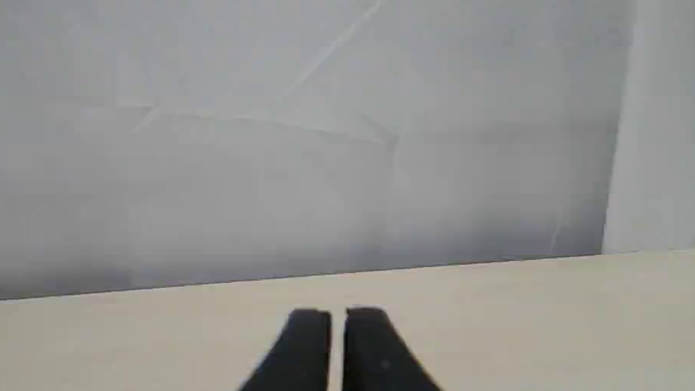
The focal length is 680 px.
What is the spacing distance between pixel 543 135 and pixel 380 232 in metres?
0.198

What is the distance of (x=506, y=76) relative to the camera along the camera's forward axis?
698mm

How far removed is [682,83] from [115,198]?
0.586 metres

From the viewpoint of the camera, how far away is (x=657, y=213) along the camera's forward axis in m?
0.728

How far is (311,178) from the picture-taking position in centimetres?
72.4

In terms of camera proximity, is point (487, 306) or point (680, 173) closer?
point (487, 306)

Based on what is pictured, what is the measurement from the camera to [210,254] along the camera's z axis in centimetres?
74.6

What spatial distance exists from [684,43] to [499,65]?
175 mm

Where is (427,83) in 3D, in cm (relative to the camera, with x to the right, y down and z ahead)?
(8.1, -11.3, 69.7)

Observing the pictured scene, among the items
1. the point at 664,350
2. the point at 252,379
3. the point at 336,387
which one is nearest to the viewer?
the point at 252,379

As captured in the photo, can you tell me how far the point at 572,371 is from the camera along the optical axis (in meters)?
0.524

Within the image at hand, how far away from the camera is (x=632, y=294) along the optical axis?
0.639m

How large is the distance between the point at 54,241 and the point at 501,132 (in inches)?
19.27

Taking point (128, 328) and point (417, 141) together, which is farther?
point (417, 141)

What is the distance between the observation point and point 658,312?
23.81 inches

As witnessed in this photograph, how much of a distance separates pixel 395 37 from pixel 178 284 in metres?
0.354

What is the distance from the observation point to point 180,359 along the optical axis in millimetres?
576

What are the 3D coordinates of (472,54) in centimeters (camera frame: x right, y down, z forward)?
(12.4, -14.0, 69.0)

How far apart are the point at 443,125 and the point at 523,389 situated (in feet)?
0.979

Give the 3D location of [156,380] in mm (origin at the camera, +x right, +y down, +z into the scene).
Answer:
(-154, 149, 547)

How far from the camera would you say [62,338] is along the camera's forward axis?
2.050ft

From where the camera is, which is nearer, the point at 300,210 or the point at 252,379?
the point at 252,379

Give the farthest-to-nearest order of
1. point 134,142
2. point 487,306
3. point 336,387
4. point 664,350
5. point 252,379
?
1. point 134,142
2. point 487,306
3. point 664,350
4. point 336,387
5. point 252,379
